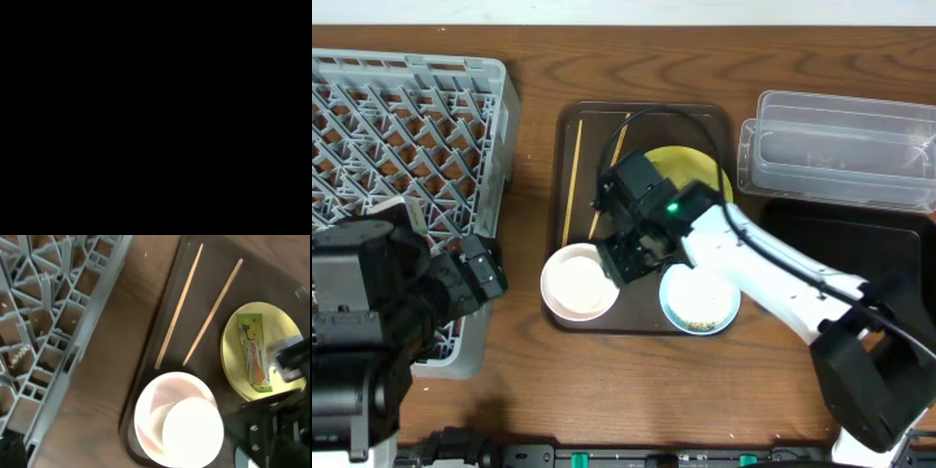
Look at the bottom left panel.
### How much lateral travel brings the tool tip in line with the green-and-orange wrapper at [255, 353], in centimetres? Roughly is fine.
Right 18 centimetres.

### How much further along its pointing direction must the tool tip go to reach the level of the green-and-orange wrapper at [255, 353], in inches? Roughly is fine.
12 inches.

